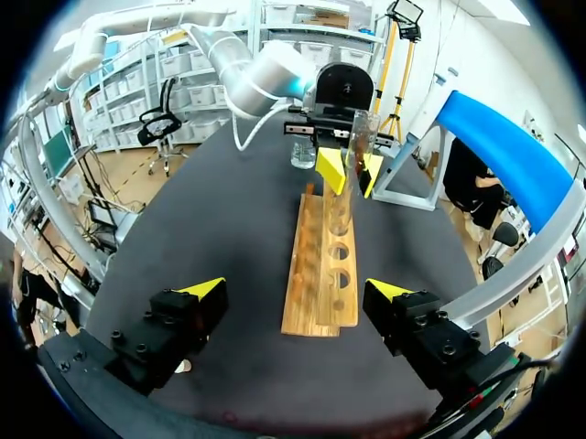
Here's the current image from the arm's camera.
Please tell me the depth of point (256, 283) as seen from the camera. The camera is 24.5 centimetres from point (256, 283).
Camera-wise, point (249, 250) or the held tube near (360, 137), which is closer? The held tube near (360, 137) is the nearer one.
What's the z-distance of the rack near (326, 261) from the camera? It's roughly 18.0 centimetres from the lens.
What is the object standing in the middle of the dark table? It is a wooden rack with round holes in it.
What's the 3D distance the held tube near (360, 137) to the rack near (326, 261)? I'd say 11.5 centimetres.
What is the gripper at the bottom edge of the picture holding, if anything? Nothing, its jaws are open.
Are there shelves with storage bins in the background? Yes, along the back wall.
